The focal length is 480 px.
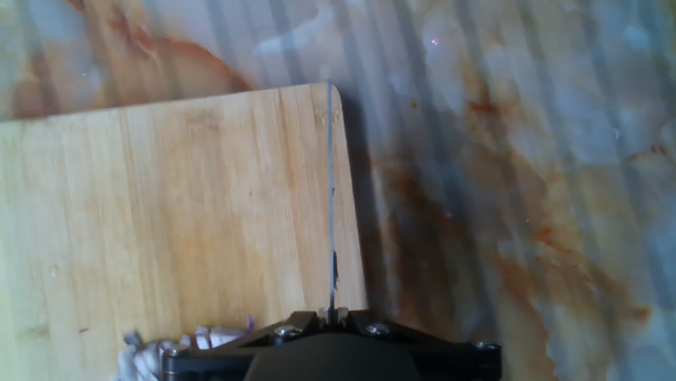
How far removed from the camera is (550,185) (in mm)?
323

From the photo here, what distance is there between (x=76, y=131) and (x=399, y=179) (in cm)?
20.6

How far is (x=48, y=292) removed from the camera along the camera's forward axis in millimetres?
295

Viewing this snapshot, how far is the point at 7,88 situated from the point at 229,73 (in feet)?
0.475

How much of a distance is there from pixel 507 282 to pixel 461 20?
7.00 inches

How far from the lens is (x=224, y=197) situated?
0.299 meters

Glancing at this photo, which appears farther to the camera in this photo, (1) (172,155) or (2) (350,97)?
(2) (350,97)

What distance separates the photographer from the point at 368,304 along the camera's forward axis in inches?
11.94

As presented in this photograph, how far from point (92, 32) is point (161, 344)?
20.5 centimetres

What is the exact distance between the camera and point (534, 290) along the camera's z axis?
1.057 ft

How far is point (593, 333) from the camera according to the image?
12.72 inches

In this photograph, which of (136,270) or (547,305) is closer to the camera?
(136,270)

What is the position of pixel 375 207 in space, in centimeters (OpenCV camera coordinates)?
(2.3, 1.5, 31.9)

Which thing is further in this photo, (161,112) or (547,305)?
(547,305)

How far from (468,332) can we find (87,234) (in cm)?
25.3

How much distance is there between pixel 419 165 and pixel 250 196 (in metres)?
0.113

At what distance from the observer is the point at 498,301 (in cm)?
32.1

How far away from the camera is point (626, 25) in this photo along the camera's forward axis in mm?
325

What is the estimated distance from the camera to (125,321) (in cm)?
29.7

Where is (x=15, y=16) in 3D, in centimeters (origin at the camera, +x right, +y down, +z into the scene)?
(-21.4, -11.1, 31.3)

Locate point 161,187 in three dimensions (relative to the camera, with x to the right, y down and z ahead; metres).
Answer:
(-0.112, 0.001, 0.298)
